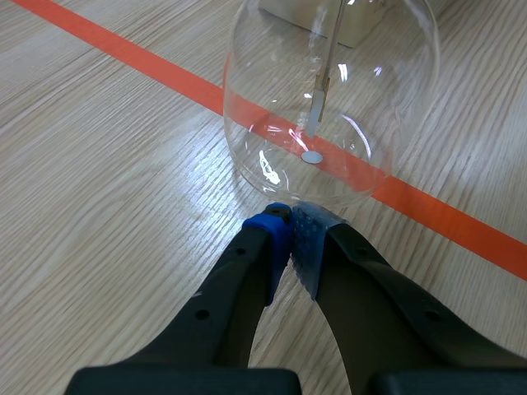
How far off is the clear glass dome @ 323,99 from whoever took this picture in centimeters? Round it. 21 cm
